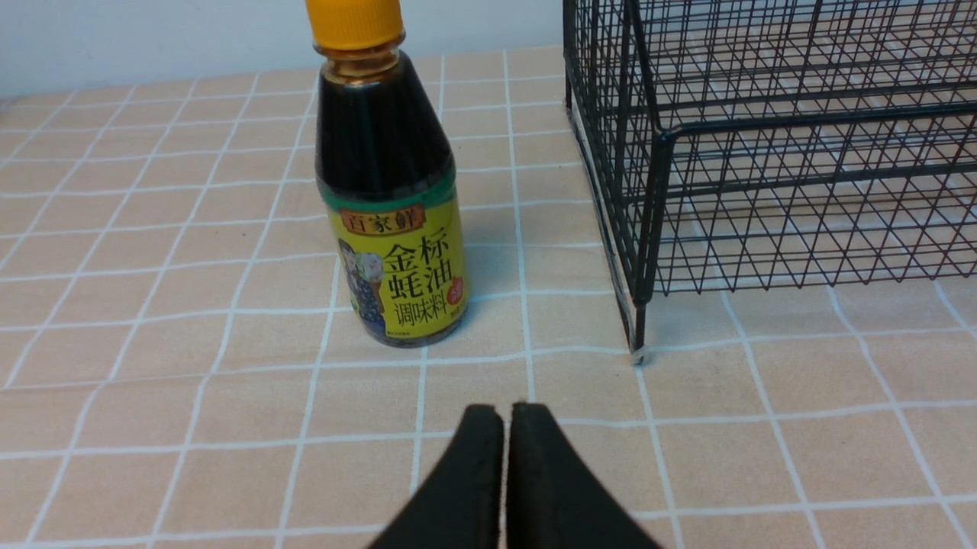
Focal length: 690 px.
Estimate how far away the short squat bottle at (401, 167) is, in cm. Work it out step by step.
Actual size ~ 5.5 cm
Opposite edges: (316, 177), (454, 162)
Size in pixels = sqrt((454 - 316)**2 + (177 - 162)**2) = 139 px
Depth = focal length * actual size / size in pixels = 690 * 5.5 / 139 = 27.3 cm
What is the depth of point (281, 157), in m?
0.453
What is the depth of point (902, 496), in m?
0.245
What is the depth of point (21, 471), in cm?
27.8
